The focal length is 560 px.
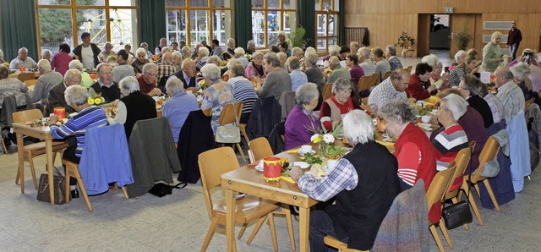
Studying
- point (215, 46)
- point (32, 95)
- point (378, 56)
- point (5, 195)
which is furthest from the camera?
point (215, 46)

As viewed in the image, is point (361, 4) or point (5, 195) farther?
point (361, 4)

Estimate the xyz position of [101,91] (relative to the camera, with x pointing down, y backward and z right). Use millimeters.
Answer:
(-432, -7102, -2138)

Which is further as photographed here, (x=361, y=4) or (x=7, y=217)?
(x=361, y=4)

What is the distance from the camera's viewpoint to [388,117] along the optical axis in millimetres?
3908

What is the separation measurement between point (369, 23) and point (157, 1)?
35.0 feet

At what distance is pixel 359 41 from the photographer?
939 inches

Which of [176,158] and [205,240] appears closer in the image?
[205,240]

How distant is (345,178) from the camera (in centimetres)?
321

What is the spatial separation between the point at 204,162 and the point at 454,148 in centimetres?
196

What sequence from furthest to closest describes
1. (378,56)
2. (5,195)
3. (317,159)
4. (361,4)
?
(361,4) → (378,56) → (5,195) → (317,159)

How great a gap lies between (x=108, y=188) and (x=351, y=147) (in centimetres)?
241

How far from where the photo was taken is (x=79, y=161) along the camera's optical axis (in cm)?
532

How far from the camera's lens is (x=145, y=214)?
528 centimetres

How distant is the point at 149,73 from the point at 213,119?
5.13 feet

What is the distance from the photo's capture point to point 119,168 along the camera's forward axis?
5.37 meters

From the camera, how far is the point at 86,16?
14.9 metres

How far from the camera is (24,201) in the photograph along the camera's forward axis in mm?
5617

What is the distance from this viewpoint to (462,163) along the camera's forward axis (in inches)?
164

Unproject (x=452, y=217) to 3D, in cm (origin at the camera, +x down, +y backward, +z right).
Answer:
(68, -420, 136)

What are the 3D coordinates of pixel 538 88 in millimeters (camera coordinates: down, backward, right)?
(-573, -8578, 4089)

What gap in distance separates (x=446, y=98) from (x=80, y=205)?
354cm

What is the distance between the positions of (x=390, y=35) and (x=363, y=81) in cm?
1453
